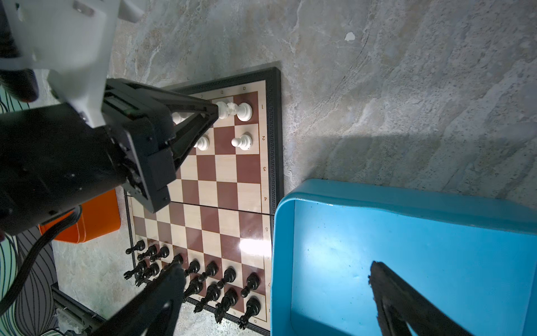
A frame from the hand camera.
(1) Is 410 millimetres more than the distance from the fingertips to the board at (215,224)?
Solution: yep
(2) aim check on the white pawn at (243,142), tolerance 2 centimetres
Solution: nope
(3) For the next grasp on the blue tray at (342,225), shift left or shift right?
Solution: right
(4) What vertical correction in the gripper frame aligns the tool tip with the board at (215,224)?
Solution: 0.09 metres down
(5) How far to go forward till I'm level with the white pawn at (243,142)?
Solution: 0.13 metres
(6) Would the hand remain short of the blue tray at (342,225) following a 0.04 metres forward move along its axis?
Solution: yep
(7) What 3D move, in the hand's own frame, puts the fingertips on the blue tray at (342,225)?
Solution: 0.07 metres right; 0.05 metres down; 0.08 metres forward
